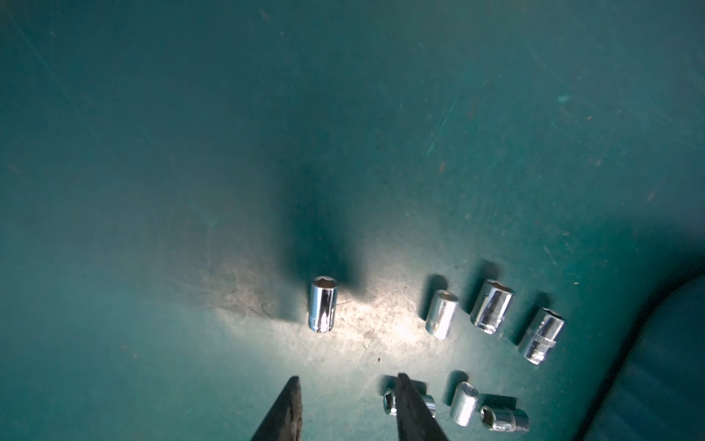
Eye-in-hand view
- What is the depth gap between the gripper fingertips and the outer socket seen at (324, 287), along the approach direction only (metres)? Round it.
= 0.02
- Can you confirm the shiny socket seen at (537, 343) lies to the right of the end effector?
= yes
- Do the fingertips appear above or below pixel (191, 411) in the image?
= above
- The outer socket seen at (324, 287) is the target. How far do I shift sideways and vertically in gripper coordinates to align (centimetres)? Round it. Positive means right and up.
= -1, 2
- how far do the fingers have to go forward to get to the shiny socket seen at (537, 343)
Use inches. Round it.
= 1
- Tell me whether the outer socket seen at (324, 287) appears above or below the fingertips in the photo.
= above
